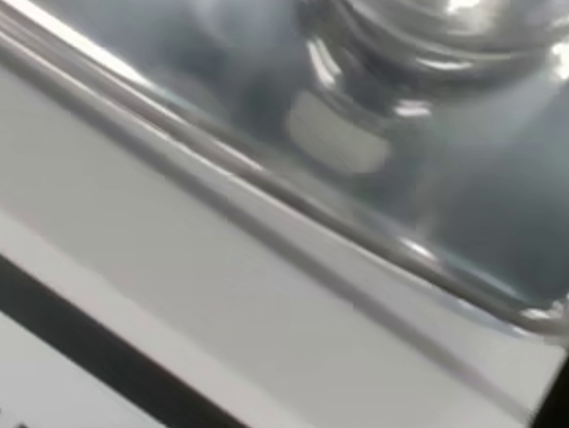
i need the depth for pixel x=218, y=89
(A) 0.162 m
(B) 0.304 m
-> A
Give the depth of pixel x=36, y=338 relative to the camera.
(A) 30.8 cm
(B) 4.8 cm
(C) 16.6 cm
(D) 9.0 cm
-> C
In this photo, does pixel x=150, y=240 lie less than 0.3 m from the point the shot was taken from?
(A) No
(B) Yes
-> B
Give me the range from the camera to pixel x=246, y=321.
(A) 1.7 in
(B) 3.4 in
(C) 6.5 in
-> C
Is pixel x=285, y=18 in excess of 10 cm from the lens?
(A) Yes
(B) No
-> A
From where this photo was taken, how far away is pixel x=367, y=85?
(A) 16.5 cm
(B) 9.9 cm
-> A
